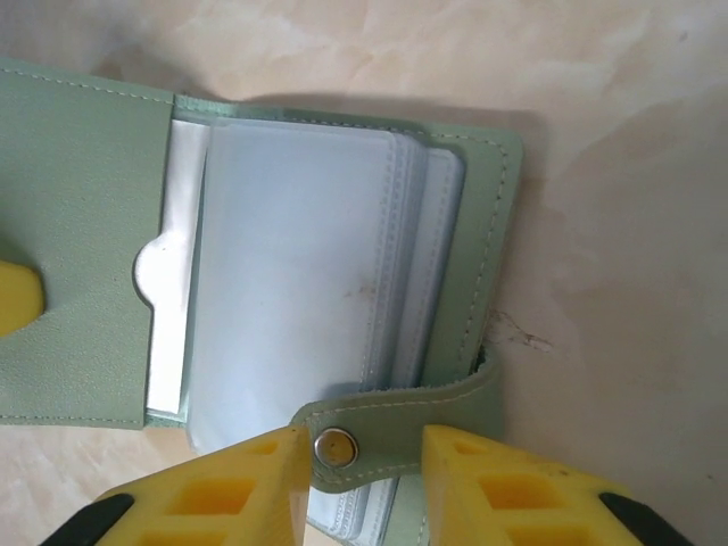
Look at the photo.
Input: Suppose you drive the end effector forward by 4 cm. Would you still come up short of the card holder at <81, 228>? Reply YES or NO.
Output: YES.
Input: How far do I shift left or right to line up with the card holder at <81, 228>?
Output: 8.2 cm left.
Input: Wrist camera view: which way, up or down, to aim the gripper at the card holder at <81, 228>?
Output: Up.
